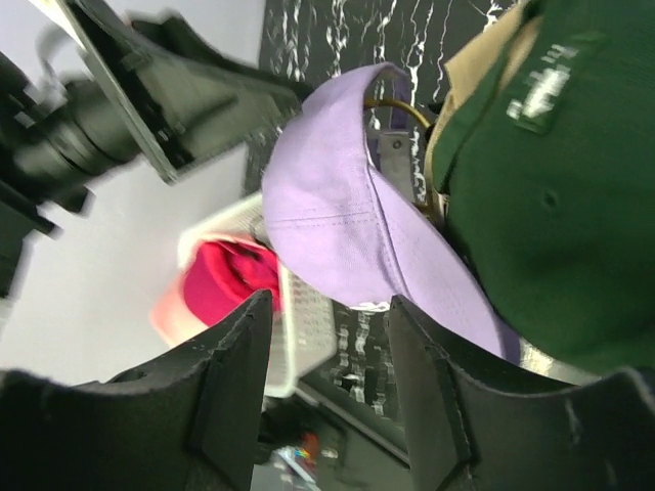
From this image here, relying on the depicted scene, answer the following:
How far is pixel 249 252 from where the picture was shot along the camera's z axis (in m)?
0.673

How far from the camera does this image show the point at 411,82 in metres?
0.488

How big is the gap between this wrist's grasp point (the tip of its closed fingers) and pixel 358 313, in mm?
403

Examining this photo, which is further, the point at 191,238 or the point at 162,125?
the point at 191,238

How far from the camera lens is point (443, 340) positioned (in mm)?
96

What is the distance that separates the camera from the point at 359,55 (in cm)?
55.9

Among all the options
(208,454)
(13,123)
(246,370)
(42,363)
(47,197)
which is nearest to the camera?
(208,454)

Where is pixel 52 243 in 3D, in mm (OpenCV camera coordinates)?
(-446, -10, 634)

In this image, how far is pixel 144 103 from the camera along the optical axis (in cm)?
21.7

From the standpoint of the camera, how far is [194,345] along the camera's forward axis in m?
0.094

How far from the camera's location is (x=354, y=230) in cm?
22.6

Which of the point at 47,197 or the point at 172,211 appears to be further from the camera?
the point at 172,211

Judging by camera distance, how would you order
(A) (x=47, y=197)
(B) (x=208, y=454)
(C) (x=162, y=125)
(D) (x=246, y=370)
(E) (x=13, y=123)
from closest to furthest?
1. (B) (x=208, y=454)
2. (D) (x=246, y=370)
3. (C) (x=162, y=125)
4. (E) (x=13, y=123)
5. (A) (x=47, y=197)

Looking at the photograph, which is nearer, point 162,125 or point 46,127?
point 162,125

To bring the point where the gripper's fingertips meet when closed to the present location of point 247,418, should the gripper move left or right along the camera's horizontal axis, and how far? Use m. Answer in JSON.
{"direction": "left", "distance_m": 0.021}

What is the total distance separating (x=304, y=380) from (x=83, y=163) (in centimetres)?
45.7

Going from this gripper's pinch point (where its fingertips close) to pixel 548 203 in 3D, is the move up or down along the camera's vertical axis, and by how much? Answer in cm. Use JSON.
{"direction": "up", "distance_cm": 3.4}

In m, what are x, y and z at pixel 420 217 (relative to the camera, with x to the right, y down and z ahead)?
(0.042, -0.016, 0.192)

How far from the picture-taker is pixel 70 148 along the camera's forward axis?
0.253 meters

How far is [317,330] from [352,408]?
11.9 cm

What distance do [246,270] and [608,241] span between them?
0.631 m

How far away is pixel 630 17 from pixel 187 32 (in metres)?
0.276

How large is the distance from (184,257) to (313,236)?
0.564m

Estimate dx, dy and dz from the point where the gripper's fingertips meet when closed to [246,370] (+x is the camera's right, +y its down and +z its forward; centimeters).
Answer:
(-2.0, 1.2, -4.6)

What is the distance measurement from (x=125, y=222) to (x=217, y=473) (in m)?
0.708

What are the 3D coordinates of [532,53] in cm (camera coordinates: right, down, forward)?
(7.4, -7.2, 14.5)

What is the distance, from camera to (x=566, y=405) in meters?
0.040
